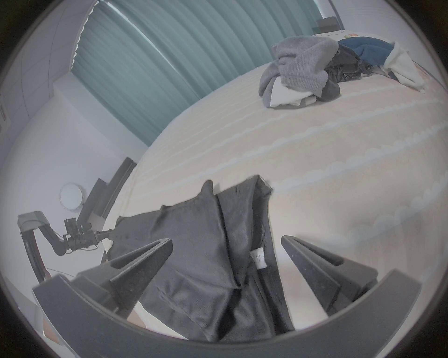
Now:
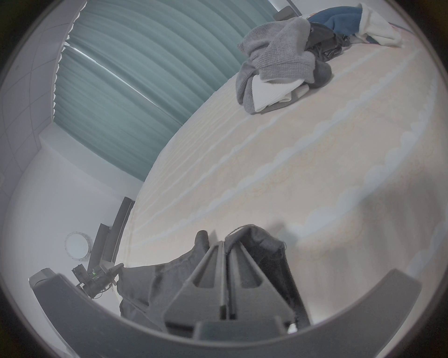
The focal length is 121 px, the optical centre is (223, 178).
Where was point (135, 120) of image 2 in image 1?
[153, 84]
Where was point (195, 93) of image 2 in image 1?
[219, 71]
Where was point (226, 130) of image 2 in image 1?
[242, 114]
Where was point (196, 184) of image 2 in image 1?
[208, 151]
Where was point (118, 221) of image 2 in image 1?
[115, 179]
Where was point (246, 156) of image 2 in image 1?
[253, 137]
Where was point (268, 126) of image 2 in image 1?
[276, 120]
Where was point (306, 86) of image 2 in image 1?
[315, 98]
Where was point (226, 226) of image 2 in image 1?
[228, 180]
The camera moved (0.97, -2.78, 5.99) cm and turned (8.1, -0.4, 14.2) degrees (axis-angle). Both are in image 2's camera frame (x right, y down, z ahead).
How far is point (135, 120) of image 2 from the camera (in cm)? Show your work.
Match in image 1: (153, 84)
Lens distortion: too large to triangulate
Depth by eye: about 129.2 cm
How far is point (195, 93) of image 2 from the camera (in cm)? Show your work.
Match in image 1: (219, 71)
Lens distortion: too large to triangulate
Depth by eye: about 113.5 cm
